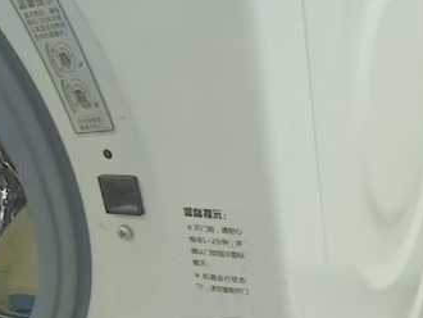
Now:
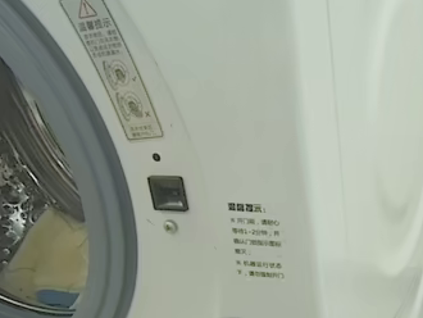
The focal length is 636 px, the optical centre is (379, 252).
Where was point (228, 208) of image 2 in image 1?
[185, 213]
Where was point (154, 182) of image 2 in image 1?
[106, 182]
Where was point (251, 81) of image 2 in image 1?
[208, 67]
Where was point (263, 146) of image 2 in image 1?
[223, 143]
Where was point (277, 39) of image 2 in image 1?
[236, 17]
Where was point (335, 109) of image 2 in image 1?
[310, 103]
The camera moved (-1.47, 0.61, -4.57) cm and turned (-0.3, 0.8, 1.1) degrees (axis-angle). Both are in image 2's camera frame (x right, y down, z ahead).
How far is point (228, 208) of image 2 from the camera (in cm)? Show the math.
Same point in image 1: (185, 213)
Lens distortion: small
With the camera's turn undone = (185, 213) rotated by (0.3, -0.8, -1.1) degrees = (174, 213)
Disparity in x = 174 − 228 = -54 px
Pixels from centre = 174 − 379 = -205 px
Depth = (focal length × move right − pixels from centre × move ahead) / disparity = (636 × (-1.47) − (-205) × (-4.57)) / (-54) = (-934.92 − 936.85) / (-54) = -1871.77 / (-54) = 34.7 cm
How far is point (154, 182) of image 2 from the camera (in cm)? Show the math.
Same point in image 1: (106, 182)
Lens distortion: small
With the camera's turn undone = (106, 182) rotated by (0.3, -0.8, -1.1) degrees = (94, 184)
Disparity in x = 94 − 154 = -60 px
Pixels from centre = 94 − 379 = -285 px
Depth = (focal length × move right − pixels from centre × move ahead) / disparity = (636 × (-1.47) − (-285) × (-4.57)) / (-60) = (-934.92 − 1302.45) / (-60) = -2237.37 / (-60) = 37.3 cm
